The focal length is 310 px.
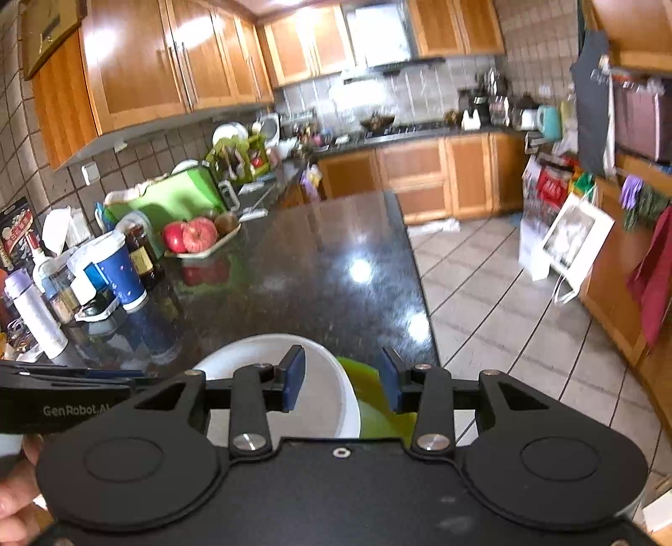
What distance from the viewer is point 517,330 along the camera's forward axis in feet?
4.928

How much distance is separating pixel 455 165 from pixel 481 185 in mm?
311

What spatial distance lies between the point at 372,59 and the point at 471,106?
3.195 ft

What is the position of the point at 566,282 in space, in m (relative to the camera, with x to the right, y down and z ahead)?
(1.385, 0.041, 1.603)

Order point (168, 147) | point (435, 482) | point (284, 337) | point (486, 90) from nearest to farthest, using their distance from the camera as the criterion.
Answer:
point (435, 482) < point (284, 337) < point (168, 147) < point (486, 90)

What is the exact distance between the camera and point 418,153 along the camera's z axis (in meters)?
2.435

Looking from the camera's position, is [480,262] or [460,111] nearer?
[480,262]

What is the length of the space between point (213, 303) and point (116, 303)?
29.0cm

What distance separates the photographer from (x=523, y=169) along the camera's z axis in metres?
2.354

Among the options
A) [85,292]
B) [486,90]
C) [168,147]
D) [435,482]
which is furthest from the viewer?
[486,90]

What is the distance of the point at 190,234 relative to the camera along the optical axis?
0.612 m

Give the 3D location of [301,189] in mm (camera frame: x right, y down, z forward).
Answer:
(-292, -575, 2028)

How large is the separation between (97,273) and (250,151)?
1.889m

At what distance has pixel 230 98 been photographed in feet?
5.263

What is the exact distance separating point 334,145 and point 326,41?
1001 mm

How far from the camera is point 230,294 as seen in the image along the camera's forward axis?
47.6 centimetres

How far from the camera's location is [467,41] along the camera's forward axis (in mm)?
2040

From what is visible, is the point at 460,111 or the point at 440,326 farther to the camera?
the point at 460,111

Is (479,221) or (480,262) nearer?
(480,262)

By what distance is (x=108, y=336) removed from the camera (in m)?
0.451

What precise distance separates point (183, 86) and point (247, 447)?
5.114ft

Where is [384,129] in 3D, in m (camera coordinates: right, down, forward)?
(0.361, -1.322, 2.613)

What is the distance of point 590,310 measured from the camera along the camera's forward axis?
1.346 metres
